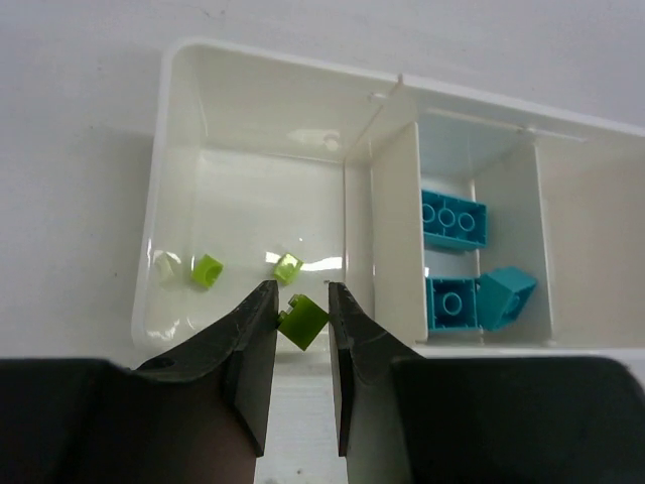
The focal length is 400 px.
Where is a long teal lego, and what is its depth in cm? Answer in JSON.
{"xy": [456, 222], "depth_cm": 27.5}
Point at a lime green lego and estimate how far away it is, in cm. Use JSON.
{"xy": [300, 323], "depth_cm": 14.9}
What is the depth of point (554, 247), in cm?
32.4
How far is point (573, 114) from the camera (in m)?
0.233
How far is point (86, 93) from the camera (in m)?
0.245
